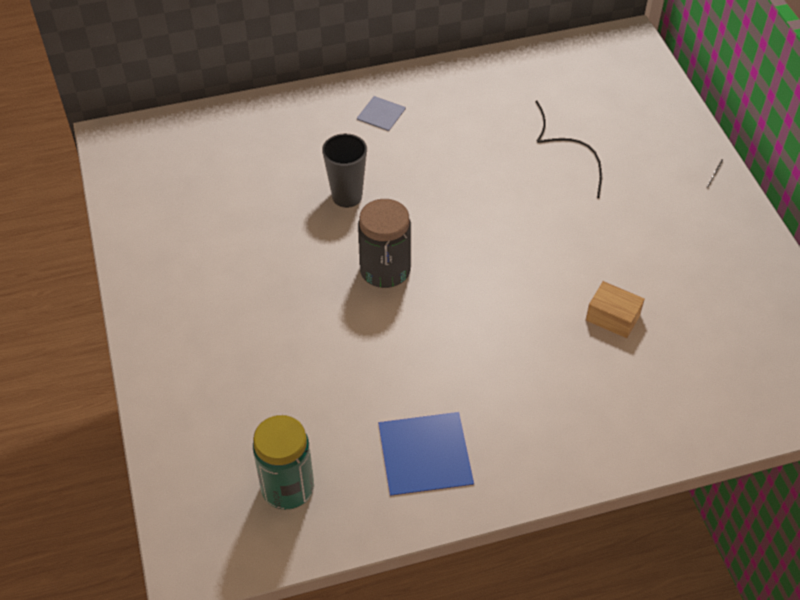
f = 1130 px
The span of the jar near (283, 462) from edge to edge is 0.06 meters.
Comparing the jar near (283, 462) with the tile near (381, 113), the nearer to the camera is the jar.
